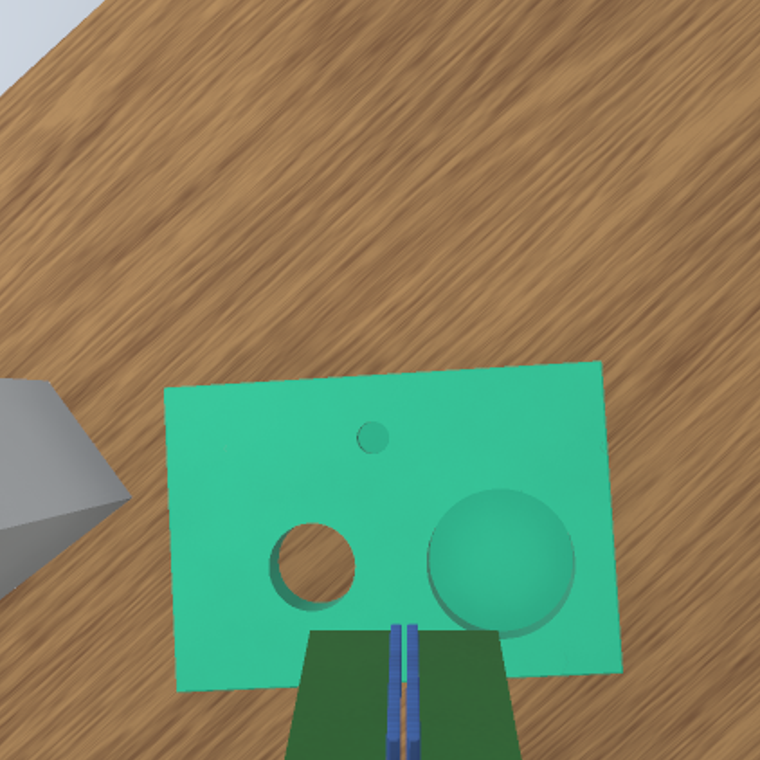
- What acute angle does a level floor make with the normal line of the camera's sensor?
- 83 deg
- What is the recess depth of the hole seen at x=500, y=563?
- 1.1 cm
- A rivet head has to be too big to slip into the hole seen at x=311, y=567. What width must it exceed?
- 2.7 cm
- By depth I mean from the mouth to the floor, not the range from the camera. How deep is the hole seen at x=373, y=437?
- 0.4 cm
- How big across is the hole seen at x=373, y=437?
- 1.0 cm
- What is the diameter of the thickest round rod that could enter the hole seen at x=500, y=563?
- 4.6 cm
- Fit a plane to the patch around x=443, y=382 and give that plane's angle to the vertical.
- 90 deg
